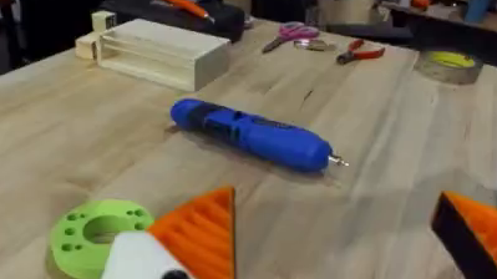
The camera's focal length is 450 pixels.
Q1. Could you tell me whether the screwdriver at pixel (277, 141) would fit into a gap 0.03 meters wide?
A1. No

Q2. depth check: the screwdriver at pixel (277, 141) vs the green disc, which is farther
A2. The screwdriver

Q3. how big is the screwdriver at pixel (277, 141) lengthwise
A3. 0.218 meters

Q4. Measure the wooden box at pixel (172, 55) for me, longest side.
A4. 0.209 meters

